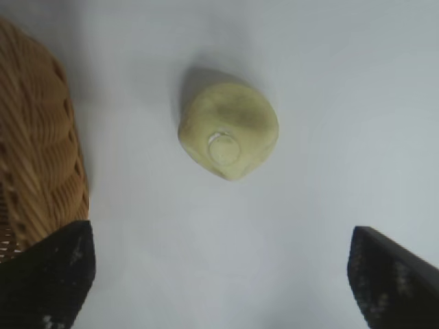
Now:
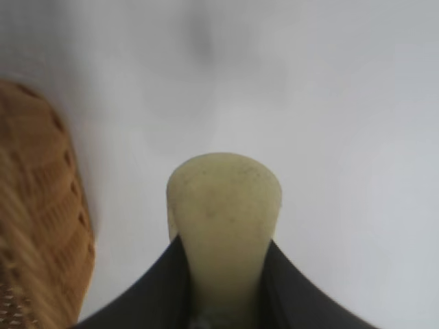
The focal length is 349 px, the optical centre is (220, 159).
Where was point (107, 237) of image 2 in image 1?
[101, 191]
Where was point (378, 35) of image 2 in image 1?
out of view
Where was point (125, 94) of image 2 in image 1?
[121, 48]
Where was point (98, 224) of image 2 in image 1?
[92, 178]
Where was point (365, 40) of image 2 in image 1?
out of view
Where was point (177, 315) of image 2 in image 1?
on the gripper
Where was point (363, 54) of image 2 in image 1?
[338, 11]
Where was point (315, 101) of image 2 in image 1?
[295, 56]
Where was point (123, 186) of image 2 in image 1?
[117, 140]
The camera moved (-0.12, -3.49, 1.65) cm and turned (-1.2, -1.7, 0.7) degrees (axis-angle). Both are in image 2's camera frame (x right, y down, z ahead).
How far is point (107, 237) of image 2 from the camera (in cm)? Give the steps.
Match in image 1: (101, 191)
Lens distortion: small
With the camera's turn undone = (101, 191) rotated by (1.2, 1.7, -0.7) degrees = (113, 185)
Disparity in y = 185 - 237 = -52 px
Pixels from centre = 185 - 159 = 26 px
Depth = (focal length * move down - pixels from centre * move ahead) / disparity = (349 * (-3.49) - 26 * 1.65) / (-52) = (-1218.01 - 42.9) / (-52) = -1260.91 / (-52) = 24.2 cm
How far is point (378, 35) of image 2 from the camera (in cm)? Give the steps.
Match in image 1: out of view, so can't triangulate
Depth by eye ≈ 17.1 cm
